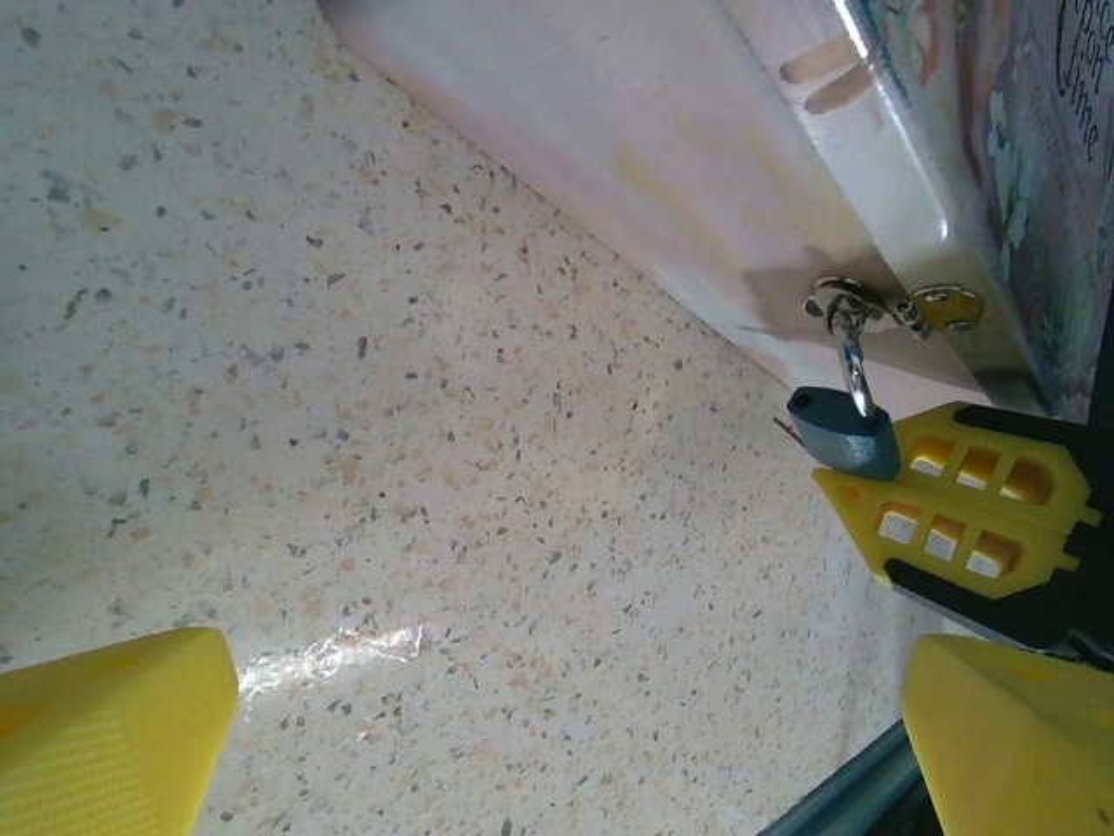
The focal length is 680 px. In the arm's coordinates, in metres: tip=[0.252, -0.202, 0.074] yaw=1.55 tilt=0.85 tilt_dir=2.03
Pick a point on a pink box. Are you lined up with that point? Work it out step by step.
Pink box: pixel (662, 157)
Where the gripper would land, going straight down: (345, 558)
Error right in the image ≈ 0.044 m
Error up in the image ≈ 0.078 m
Image right, in the arm's axes = (cos(yaw), sin(yaw)) = (cos(1.55), sin(1.55)) = (0.021, 1.000)
Image up, in the arm's axes = (-sin(yaw), cos(yaw)) = (-1.000, 0.021)
Move = error right × image right + error up × image up = 0.044 × (0.021, 1.000) + 0.078 × (-1.000, 0.021) = (-0.077, 0.046) m
New position = tip + move = (0.252, -0.202) + (-0.077, 0.046) = (0.175, -0.156) m
Distance to move = √((-0.077)² + 0.046²) = 0.090 m
Lined up (within 0.02 m)? 0.090 ≥ 0.02, so no
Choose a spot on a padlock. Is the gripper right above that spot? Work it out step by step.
Padlock: pixel (848, 432)
Where the gripper would land, going straight down: (345, 558)
Error right in the image ≈ 0.101 m
Error up in the image ≈ 0.021 m
Image right, in the arm's axes = (cos(yaw), sin(yaw)) = (cos(1.55), sin(1.55)) = (0.021, 1.000)
Image up, in the arm's axes = (-sin(yaw), cos(yaw)) = (-1.000, 0.021)
Move = error right × image right + error up × image up = 0.101 × (0.021, 1.000) + 0.021 × (-1.000, 0.021) = (-0.019, 0.101) m
New position = tip + move = (0.252, -0.202) + (-0.019, 0.101) = (0.233, -0.101) m
Distance to move = √((-0.019)² + 0.101²) = 0.103 m
Lined up (within 0.02 m)? 0.103 ≥ 0.02, so no
